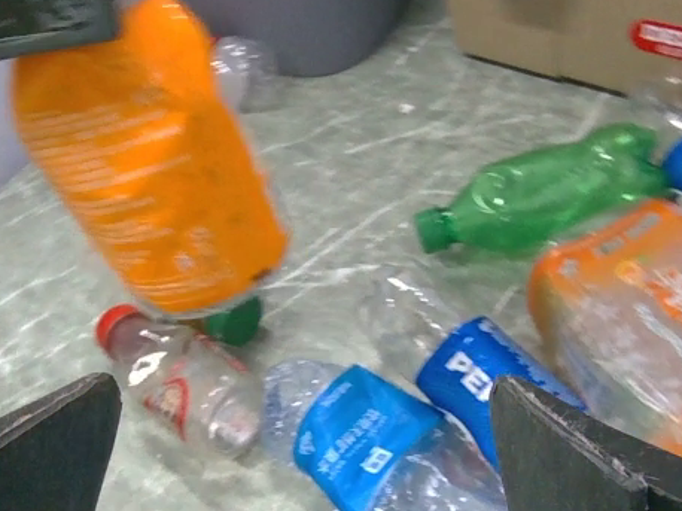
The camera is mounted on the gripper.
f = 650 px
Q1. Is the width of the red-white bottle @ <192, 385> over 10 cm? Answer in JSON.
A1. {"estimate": false}

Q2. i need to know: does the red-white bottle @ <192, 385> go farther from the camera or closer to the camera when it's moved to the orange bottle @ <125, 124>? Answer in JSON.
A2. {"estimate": "closer"}

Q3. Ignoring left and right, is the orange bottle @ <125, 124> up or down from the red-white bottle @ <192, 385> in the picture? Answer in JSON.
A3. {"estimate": "up"}

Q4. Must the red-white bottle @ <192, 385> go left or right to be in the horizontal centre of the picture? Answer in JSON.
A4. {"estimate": "right"}

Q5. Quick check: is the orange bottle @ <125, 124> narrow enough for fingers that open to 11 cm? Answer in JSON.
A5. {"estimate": true}

